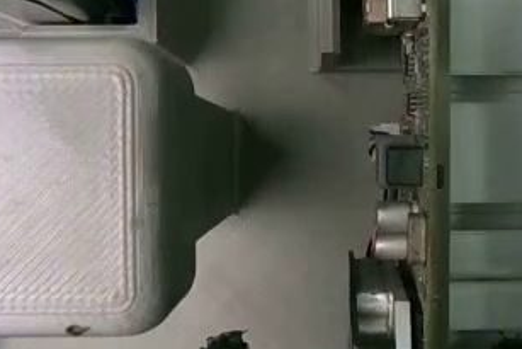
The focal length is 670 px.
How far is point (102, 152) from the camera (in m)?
0.061
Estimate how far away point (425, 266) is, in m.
0.125
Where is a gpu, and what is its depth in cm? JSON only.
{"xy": [385, 319], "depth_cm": 13.0}
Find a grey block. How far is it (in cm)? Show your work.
Pixel: (14, 186)
Endpoints: (54, 38), (54, 334)
Size in the image = 334 - 38 = 296 px
Physical size ≈ 2.8 cm
Depth = focal length × physical size / size in the image = 670 × 2.8 / 296 = 6.3 cm
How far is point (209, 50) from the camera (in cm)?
20.3
